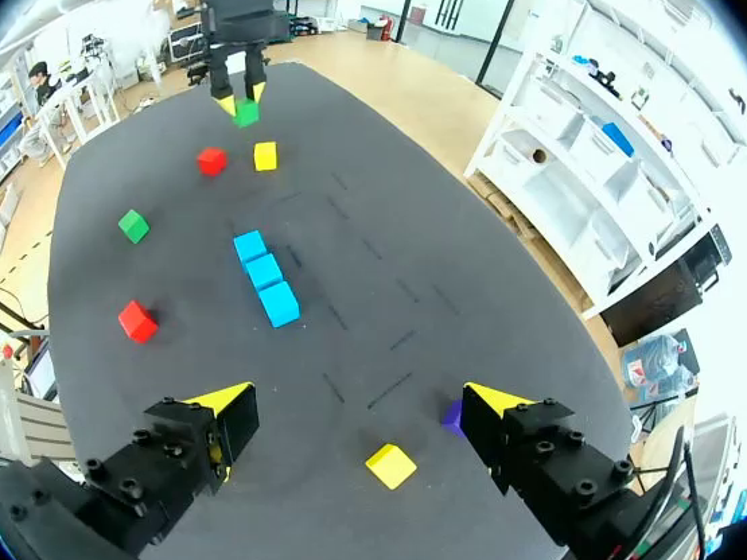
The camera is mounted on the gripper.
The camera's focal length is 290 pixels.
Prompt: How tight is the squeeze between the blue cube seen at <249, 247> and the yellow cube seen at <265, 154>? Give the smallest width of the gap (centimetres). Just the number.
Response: 14

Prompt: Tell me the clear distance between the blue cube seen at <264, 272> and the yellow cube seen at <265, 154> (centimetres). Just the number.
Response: 17

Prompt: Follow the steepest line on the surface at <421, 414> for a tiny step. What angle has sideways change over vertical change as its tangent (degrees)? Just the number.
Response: 90

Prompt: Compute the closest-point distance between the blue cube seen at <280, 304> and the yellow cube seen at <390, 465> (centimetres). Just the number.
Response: 14

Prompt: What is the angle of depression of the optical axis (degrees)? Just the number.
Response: 60

